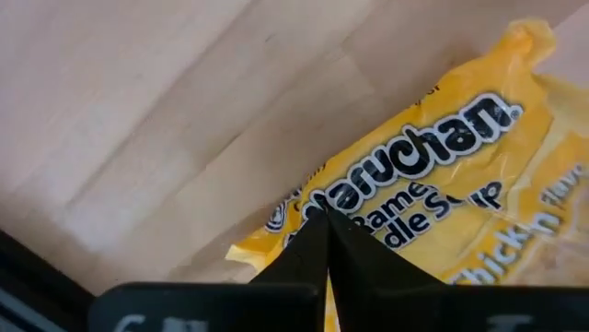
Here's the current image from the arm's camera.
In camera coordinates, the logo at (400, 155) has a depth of 99 millimeters.
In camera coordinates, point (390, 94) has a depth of 116 millimeters.
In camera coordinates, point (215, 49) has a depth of 110 millimeters.
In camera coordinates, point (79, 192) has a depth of 128 millimeters.
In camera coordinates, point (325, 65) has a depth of 112 millimeters.
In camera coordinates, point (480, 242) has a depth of 109 millimeters.
